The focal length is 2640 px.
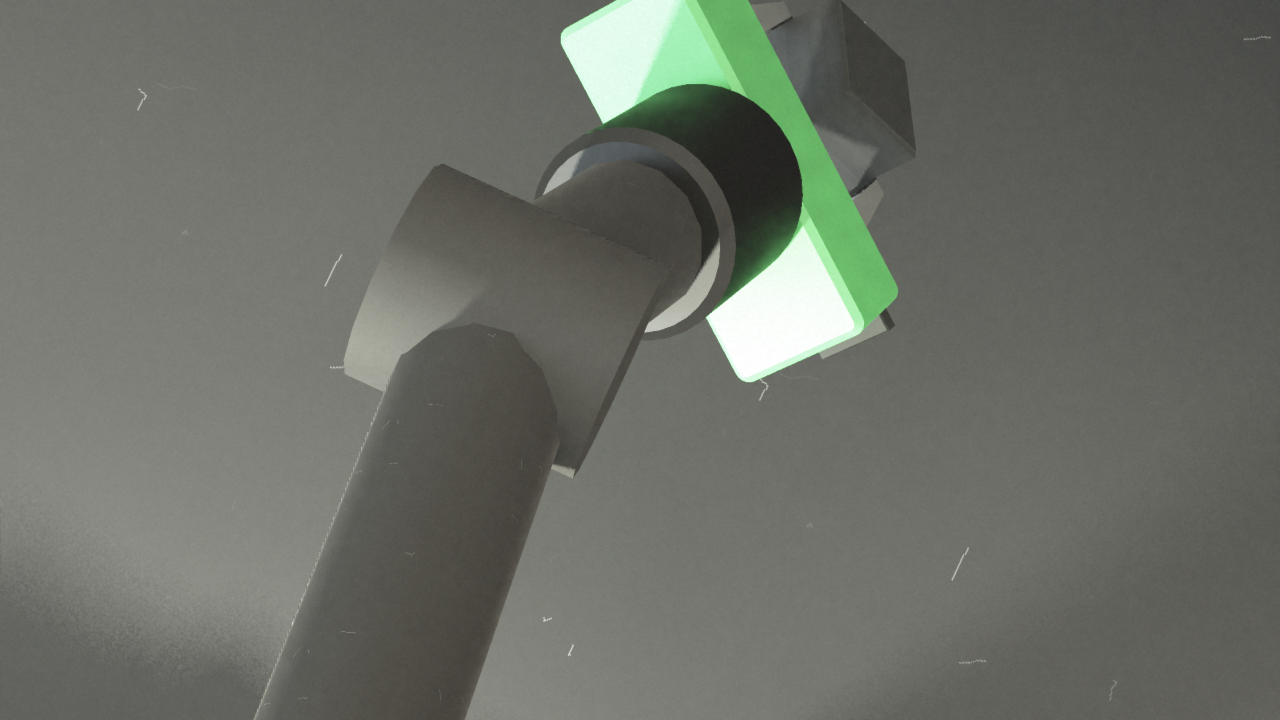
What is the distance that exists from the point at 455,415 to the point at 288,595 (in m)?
0.489

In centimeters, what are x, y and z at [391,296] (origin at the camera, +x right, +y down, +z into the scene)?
(-5.3, -1.4, 56.9)

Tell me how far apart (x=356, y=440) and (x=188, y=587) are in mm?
86

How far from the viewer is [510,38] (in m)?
1.043

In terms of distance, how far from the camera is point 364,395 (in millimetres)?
1032

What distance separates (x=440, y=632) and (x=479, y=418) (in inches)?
1.97

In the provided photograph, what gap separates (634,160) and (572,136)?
15.56 inches

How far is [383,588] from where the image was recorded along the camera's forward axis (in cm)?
52.8

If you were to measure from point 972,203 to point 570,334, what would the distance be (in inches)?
19.49

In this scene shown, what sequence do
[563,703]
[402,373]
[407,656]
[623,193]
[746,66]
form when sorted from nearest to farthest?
[407,656] → [402,373] → [623,193] → [746,66] → [563,703]

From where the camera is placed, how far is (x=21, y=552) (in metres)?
1.027

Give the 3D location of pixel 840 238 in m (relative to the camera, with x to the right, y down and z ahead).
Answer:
(0.054, -0.033, 0.708)

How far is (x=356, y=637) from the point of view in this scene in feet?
1.710

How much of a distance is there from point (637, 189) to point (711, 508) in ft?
1.345

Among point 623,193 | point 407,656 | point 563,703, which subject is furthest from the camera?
point 563,703

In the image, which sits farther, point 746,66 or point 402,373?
point 746,66

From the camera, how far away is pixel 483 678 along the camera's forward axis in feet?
3.356

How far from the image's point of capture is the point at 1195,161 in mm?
1038

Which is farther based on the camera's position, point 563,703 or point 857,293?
point 563,703

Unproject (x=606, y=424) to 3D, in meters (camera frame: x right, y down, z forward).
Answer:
(-0.013, 0.025, 1.031)

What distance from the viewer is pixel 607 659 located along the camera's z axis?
3.357 ft

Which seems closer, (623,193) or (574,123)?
(623,193)

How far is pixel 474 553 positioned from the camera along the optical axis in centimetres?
54.0
